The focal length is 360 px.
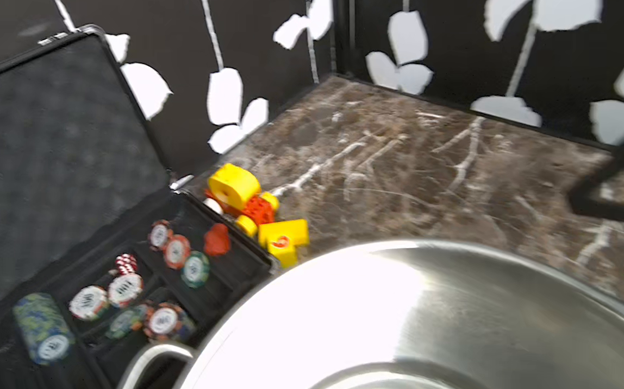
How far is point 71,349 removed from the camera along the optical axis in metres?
0.357

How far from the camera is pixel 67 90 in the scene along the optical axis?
38.6 centimetres

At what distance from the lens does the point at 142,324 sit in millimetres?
363

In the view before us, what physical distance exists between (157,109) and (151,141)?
7.4 centimetres

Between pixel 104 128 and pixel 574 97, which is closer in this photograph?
pixel 104 128

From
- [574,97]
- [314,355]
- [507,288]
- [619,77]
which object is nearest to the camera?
[507,288]

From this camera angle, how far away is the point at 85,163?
0.414 meters

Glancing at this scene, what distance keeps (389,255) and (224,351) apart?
113 millimetres

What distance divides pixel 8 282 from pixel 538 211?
61.7cm

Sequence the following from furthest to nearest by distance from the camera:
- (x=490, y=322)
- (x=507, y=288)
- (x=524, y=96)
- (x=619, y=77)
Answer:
1. (x=524, y=96)
2. (x=619, y=77)
3. (x=490, y=322)
4. (x=507, y=288)

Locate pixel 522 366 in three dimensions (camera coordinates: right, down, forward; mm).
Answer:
(139, 109, 252)

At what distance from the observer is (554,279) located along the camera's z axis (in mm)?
200

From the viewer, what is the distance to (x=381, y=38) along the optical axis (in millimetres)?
744

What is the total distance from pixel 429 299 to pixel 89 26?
42.4cm

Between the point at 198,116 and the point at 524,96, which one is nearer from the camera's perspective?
the point at 198,116

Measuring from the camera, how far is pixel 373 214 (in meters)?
0.475

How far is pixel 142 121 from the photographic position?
0.450 meters

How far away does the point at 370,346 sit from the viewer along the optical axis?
306mm

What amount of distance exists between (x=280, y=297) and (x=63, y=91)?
34.1cm

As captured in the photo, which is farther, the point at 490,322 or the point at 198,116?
the point at 198,116

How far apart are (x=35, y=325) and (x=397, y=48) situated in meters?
0.706

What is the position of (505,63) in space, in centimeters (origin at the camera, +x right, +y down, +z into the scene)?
(31.1, -19.9, 62.8)

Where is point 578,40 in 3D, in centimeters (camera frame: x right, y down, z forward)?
(37.1, -20.1, 55.1)
